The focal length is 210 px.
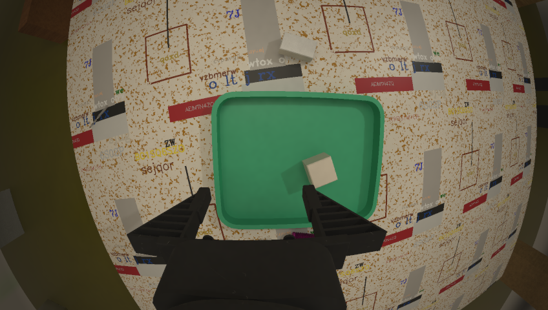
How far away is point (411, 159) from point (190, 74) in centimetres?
34.1

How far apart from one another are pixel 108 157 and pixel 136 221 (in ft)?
0.356

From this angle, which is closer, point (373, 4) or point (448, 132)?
point (373, 4)

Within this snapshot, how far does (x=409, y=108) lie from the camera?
271mm

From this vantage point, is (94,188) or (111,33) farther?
(94,188)

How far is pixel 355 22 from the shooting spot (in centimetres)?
24.6

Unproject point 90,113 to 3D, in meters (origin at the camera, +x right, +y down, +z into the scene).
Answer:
(-0.289, -0.065, 0.247)

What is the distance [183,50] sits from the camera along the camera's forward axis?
0.796ft

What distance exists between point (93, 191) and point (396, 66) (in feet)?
1.707

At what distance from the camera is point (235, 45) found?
24.6cm

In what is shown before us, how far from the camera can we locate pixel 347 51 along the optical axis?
0.254m

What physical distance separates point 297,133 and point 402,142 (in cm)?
16.3

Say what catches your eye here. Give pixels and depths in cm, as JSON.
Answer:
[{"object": "cube", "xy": [320, 170], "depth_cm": 24.4}, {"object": "block", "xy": [298, 47], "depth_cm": 23.1}, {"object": "tray", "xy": [278, 148], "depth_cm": 26.8}]

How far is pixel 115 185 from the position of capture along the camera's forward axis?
26.8cm

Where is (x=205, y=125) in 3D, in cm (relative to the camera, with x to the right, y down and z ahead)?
(-8.7, -3.7, 26.2)

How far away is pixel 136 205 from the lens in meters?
0.275

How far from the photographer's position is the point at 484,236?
13.34 inches
